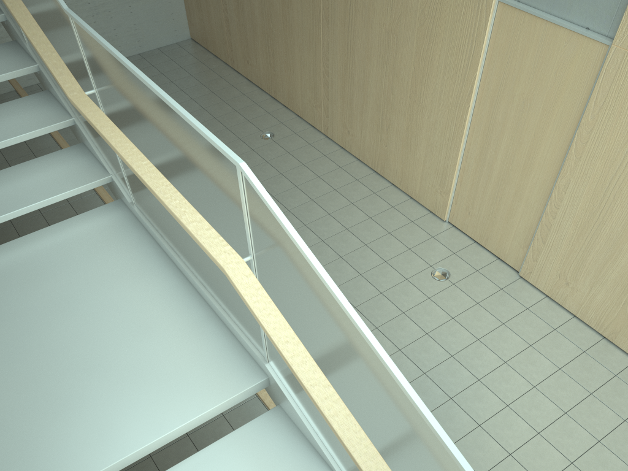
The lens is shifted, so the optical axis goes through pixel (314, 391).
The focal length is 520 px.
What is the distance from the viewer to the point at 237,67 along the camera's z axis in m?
7.67

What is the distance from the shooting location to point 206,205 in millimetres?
2101

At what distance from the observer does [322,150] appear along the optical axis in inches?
255

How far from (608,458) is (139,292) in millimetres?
3553

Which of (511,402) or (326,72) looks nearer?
(511,402)

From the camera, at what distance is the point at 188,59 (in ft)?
26.3

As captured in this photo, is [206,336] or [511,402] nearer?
[206,336]

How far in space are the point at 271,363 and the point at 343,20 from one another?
4808 millimetres

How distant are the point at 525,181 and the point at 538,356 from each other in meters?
1.54

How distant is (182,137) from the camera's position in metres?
1.95

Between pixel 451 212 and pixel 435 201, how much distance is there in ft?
0.73

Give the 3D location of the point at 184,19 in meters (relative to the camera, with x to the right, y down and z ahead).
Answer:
(-2.05, -5.86, 8.22)

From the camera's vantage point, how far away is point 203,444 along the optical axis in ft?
13.5

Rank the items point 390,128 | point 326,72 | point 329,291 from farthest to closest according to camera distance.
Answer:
1. point 326,72
2. point 390,128
3. point 329,291

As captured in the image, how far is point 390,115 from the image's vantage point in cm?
552

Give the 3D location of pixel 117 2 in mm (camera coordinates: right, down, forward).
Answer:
(-2849, -5634, 7552)

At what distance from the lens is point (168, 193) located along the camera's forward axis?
2.04 meters

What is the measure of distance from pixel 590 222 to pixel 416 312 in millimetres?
1567

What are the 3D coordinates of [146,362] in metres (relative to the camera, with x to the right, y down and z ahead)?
(-0.82, -0.14, 2.56)

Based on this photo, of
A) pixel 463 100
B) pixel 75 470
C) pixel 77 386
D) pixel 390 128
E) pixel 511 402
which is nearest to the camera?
pixel 75 470

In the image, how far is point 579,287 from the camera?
4.62 meters

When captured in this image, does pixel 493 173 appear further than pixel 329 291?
Yes

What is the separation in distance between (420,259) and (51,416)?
398 centimetres
